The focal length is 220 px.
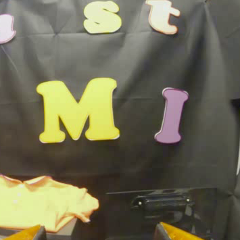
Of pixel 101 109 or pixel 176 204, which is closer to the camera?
pixel 176 204

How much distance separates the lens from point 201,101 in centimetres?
99.8

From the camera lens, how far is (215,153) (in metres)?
0.974

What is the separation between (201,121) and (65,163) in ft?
2.206

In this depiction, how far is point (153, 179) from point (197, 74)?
2.022ft

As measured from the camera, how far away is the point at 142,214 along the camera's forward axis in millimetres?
576

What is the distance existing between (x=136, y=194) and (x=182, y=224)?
188 mm

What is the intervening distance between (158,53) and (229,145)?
59.5 centimetres

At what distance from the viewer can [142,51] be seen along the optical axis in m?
0.967

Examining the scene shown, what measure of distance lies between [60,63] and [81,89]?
174 mm

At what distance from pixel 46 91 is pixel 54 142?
0.870 ft

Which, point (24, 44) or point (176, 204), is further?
point (24, 44)

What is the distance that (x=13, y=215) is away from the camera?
37.2 cm

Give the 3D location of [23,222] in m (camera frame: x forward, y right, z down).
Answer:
(0.341, -0.183, 0.221)

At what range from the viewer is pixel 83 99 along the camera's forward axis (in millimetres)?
939

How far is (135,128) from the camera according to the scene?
3.187 ft

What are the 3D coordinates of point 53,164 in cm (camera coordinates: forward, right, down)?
(92.9, -29.7, 22.3)

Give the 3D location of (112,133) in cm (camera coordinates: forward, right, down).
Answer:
(95.0, -3.2, 6.7)

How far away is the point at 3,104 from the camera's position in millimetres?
901

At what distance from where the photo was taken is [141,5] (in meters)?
0.995
